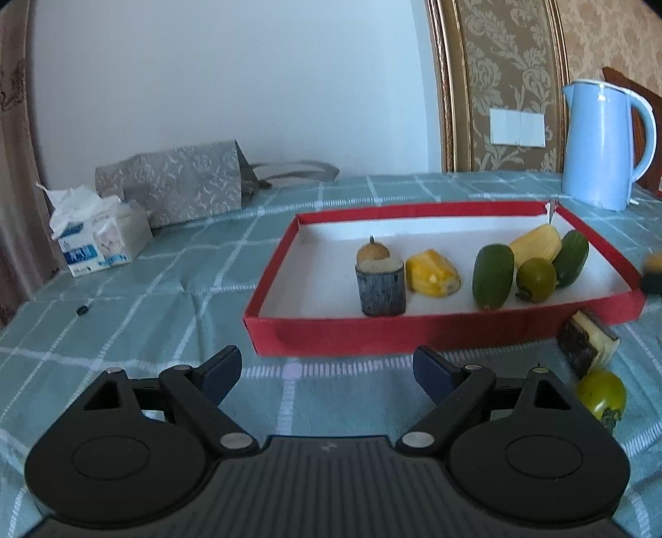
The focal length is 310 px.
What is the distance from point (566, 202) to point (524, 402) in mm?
508

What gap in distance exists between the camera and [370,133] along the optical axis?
2.311 ft

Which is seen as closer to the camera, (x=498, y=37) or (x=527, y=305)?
(x=527, y=305)

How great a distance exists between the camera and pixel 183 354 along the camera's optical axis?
0.208 m

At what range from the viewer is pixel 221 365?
4.38 inches

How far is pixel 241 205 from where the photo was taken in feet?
1.534

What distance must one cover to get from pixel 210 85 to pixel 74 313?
634mm

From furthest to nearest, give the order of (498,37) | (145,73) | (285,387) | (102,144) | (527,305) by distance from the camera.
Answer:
(102,144), (145,73), (498,37), (527,305), (285,387)

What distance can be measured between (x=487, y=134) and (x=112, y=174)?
0.798 metres

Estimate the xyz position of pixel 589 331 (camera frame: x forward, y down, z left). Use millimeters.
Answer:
(135, 33, -157)

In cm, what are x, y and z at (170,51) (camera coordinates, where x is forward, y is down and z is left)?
(57.2, -58.6, 41.4)

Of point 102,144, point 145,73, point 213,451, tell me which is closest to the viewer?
point 213,451

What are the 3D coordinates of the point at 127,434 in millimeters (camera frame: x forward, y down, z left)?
(55, 37, 47)

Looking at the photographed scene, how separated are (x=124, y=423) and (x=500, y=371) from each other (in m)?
0.189

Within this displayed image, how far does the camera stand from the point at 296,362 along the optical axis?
19.5 cm

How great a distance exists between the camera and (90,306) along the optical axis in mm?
285

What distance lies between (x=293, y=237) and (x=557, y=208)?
315mm

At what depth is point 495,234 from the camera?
12.10 inches

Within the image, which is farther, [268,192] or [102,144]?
[102,144]

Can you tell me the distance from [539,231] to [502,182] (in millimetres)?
350

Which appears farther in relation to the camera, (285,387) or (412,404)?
(285,387)

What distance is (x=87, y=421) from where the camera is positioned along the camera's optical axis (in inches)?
2.13

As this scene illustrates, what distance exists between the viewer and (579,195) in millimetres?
411
